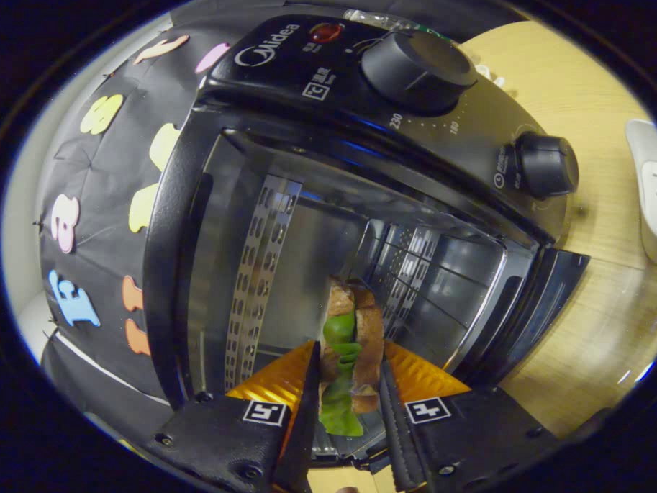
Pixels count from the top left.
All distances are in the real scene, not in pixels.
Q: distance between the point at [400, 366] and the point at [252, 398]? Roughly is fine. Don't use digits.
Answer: three inches
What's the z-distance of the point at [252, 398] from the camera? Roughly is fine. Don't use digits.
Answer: three inches
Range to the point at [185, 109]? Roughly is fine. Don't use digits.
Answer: seventeen inches
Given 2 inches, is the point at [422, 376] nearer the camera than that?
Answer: no
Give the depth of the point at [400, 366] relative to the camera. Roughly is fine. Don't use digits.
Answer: four inches
